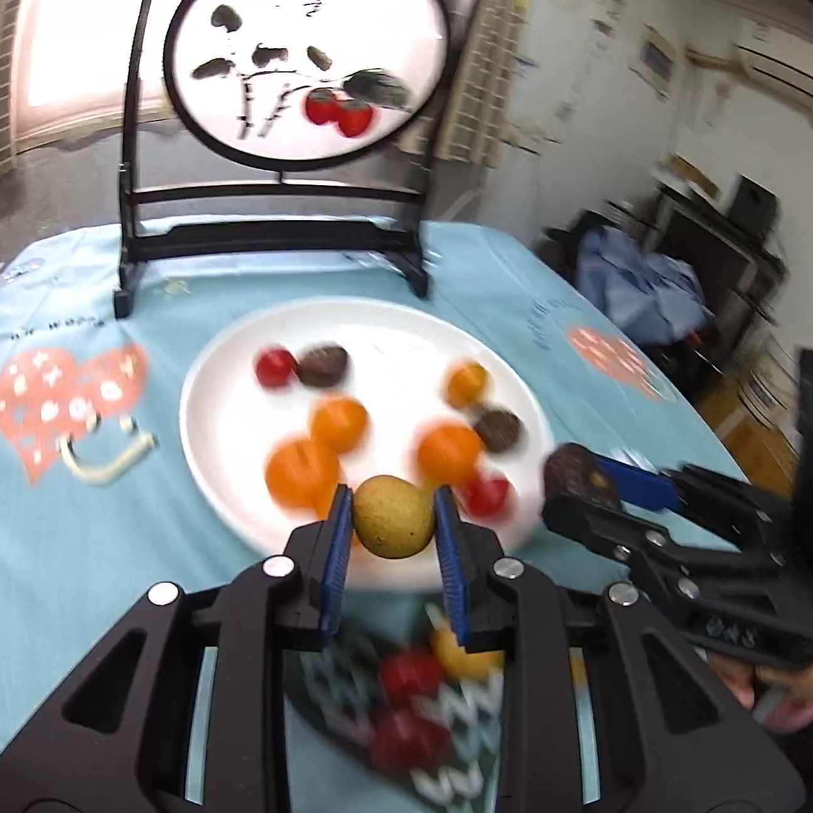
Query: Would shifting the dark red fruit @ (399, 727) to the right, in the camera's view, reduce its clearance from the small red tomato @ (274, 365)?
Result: no
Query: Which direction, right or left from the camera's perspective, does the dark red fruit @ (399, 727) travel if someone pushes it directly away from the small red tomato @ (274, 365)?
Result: right
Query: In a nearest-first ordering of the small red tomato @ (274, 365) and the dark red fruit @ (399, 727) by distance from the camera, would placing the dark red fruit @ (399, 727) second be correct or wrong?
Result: wrong
